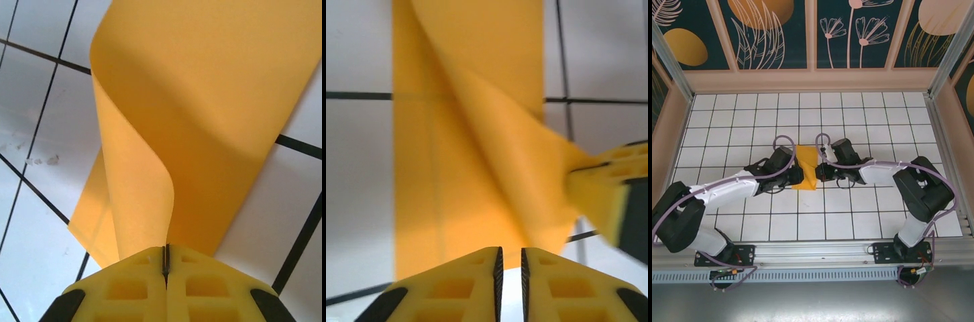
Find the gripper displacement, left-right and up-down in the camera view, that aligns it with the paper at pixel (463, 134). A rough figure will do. 3 cm left, then 2 cm up.
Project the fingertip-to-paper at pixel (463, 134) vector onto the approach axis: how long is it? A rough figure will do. ~8 cm.
